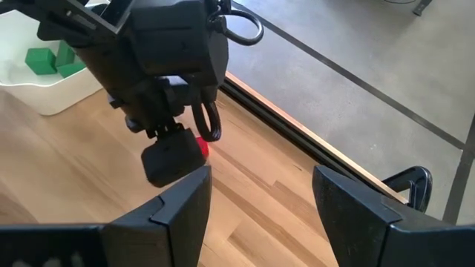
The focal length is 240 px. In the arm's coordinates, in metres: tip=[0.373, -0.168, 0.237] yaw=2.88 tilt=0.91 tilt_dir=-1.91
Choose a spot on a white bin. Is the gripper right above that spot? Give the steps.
White bin: at (50, 93)
Spot straight below the gripper: (231, 243)
Error right in the image ≈ -0.269 m
Error up in the image ≈ 0.186 m
Image right, in the arm's axes = (cos(yaw), sin(yaw)) = (cos(2.88), sin(2.88)) = (-0.966, 0.259)
Image up, in the arm's axes = (-sin(yaw), cos(yaw)) = (-0.259, -0.966)
Move = error right × image right + error up × image up = -0.269 × (-0.966, 0.259) + 0.186 × (-0.259, -0.966) = (0.212, -0.249) m
New position = tip + move = (0.373, -0.168) + (0.212, -0.249) = (0.585, -0.417) m
Distance to move = √(0.212² + (-0.249)²) = 0.327 m
Lined up (within 0.02 m)? 0.327 ≥ 0.02, so no
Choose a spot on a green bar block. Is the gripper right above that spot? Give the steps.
Green bar block: at (40, 59)
Spot straight below the gripper: (231, 243)
Error right in the image ≈ -0.315 m
Error up in the image ≈ 0.256 m
Image right, in the arm's axes = (cos(yaw), sin(yaw)) = (cos(2.88), sin(2.88)) = (-0.966, 0.259)
Image up, in the arm's axes = (-sin(yaw), cos(yaw)) = (-0.259, -0.966)
Move = error right × image right + error up × image up = -0.315 × (-0.966, 0.259) + 0.256 × (-0.259, -0.966) = (0.238, -0.329) m
New position = tip + move = (0.373, -0.168) + (0.238, -0.329) = (0.611, -0.497) m
Distance to move = √(0.238² + (-0.329)²) = 0.406 m
Lined up (within 0.02 m)? 0.406 ≥ 0.02, so no
